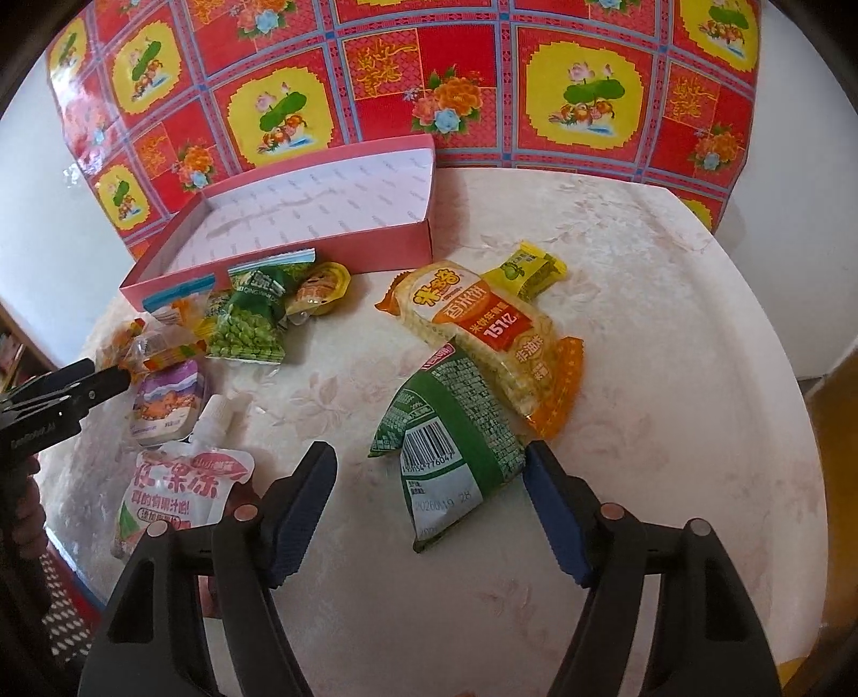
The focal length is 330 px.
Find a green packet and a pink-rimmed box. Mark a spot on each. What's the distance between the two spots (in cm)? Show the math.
Green packet: at (454, 441), depth: about 9.8 cm
Pink-rimmed box: at (355, 201), depth: about 24.9 cm
Gap in the image plane: about 17.2 cm
Depth gap = 24.9 - 9.8 = 15.1 cm
Total distance = sqrt(gap in the image plane^2 + depth gap^2) = sqrt(17.2^2 + 15.1^2) = 22.9 cm
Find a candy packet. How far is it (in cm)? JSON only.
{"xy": [442, 301], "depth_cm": 14.4}
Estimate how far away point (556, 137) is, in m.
0.243
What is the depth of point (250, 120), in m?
0.234
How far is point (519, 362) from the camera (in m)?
0.126
